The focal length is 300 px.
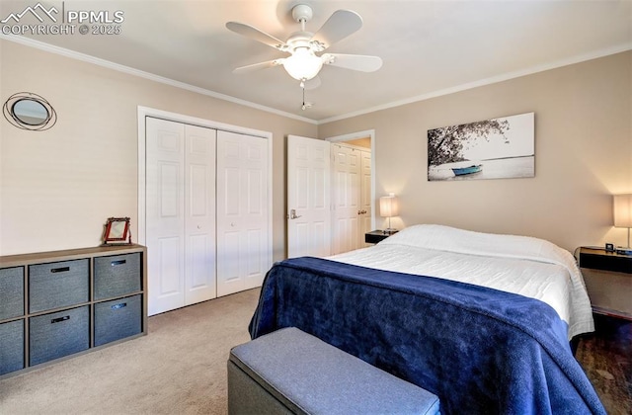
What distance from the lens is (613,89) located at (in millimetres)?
2518

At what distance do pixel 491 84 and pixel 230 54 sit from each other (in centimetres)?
266

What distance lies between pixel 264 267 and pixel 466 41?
3352 millimetres

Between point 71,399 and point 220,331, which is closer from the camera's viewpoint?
point 71,399

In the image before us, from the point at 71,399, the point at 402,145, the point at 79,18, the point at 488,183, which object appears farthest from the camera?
the point at 402,145

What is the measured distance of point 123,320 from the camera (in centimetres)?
247

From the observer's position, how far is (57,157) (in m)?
2.49

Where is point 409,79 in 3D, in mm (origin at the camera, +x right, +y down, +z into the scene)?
(991, -1358, 3150)

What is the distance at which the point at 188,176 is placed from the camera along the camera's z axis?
330 cm

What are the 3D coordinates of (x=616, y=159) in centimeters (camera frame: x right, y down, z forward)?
(254, -41, 251)

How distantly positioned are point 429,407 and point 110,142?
3197mm

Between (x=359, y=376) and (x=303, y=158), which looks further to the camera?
(x=303, y=158)

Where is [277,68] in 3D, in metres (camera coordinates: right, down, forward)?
(-0.37, -1.35, 2.88)

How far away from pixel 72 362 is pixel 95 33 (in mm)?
2468

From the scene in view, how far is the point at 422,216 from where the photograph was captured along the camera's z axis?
370cm

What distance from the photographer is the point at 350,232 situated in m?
4.98

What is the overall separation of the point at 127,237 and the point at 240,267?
4.57 feet

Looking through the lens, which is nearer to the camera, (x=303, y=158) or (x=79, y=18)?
(x=79, y=18)

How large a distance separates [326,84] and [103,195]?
2.48m

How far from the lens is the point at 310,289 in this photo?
6.04 ft

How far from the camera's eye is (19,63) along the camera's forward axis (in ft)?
7.64

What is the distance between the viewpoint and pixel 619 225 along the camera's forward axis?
91.7 inches

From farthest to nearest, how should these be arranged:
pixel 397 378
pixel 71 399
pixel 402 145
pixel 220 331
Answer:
pixel 402 145 → pixel 220 331 → pixel 71 399 → pixel 397 378
